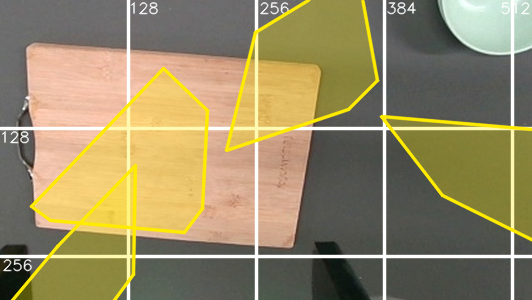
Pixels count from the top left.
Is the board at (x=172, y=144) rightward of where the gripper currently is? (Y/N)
N
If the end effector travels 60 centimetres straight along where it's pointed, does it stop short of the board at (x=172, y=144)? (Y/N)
N
